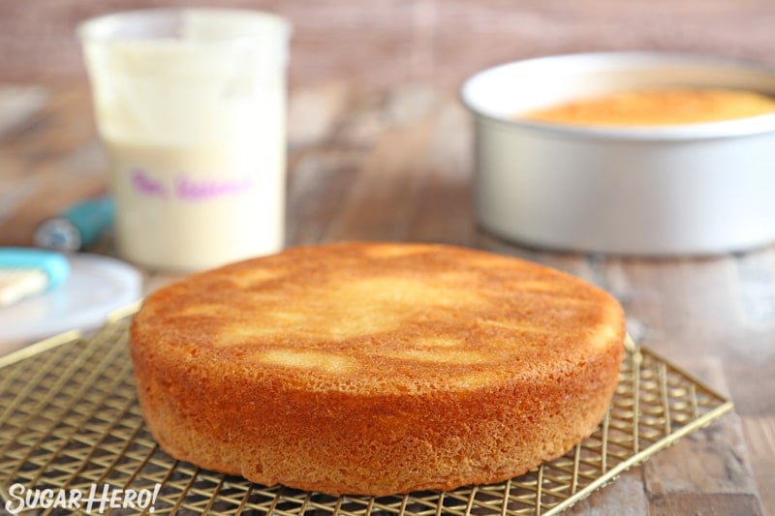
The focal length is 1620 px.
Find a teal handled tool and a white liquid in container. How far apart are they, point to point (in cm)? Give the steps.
Teal handled tool: at (77, 226), depth ≈ 94.6 cm
White liquid in container: at (193, 132), depth ≈ 87.0 cm
Difference across the image ≈ 9.2 cm
Depth difference = 94.6 − 87.0 = 7.6 cm
Distance = √(difference across the image² + depth difference²) = √(9.2² + 7.6²) = 11.9 cm
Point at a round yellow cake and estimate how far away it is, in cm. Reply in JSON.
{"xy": [375, 367], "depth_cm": 66.4}
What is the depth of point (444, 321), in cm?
70.1
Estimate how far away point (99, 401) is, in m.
0.736
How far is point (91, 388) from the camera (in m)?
0.751
